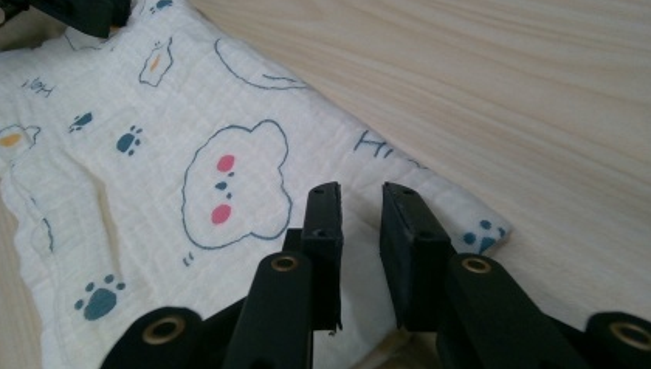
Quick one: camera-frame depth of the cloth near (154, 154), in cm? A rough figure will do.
Close to 18 cm.

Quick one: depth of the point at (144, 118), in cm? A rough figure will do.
Close to 19 cm.

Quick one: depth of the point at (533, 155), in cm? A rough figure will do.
Close to 12 cm.

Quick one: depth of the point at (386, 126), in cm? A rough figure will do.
Close to 14 cm.

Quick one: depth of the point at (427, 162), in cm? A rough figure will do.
Close to 12 cm.

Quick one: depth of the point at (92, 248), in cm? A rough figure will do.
Close to 16 cm.

